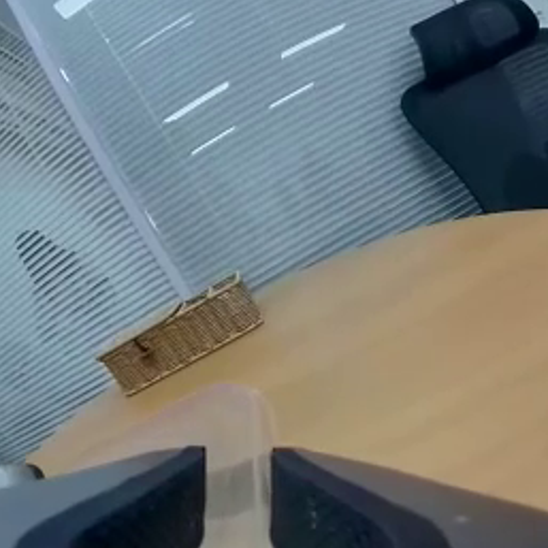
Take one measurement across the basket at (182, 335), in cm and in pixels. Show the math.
Physical size ≈ 31.4 cm
Edges: (113, 374), (253, 296)
Size in pixels = sqrt((253 - 113)^2 + (374 - 296)^2) = 160 px
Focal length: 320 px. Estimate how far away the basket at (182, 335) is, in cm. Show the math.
Depth = focal length * physical size / size in pixels = 320 * 31.4 / 160 = 62.8 cm
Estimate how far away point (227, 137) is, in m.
0.80
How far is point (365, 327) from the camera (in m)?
0.37
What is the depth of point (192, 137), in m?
0.80
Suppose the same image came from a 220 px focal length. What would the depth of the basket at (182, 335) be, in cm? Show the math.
Depth = focal length * physical size / size in pixels = 220 * 31.4 / 160 = 43.2 cm
